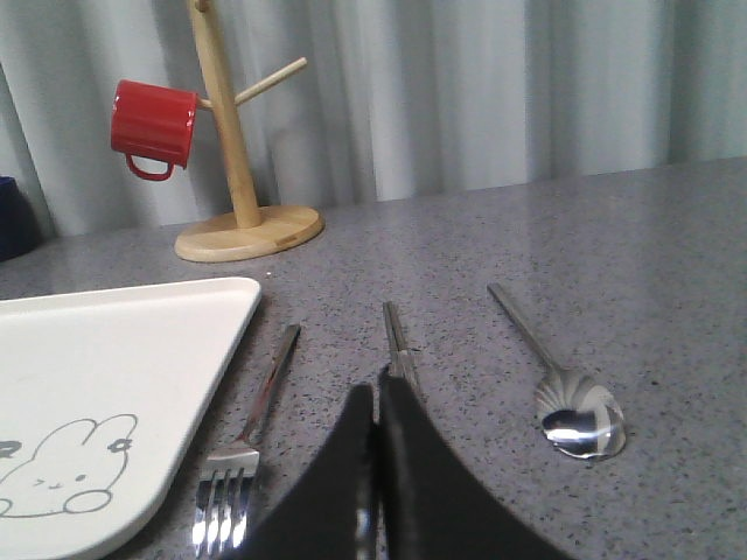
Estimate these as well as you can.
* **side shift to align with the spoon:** right by 3.5 inches
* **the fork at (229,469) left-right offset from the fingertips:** left by 2.5 inches
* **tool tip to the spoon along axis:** 4.8 inches
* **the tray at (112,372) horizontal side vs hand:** left
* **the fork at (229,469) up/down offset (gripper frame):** down by 3.7 inches
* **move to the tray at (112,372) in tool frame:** left by 6.4 inches / down by 4.5 inches / forward by 8.3 inches
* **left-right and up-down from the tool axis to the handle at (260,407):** left by 2.4 inches / down by 4.1 inches
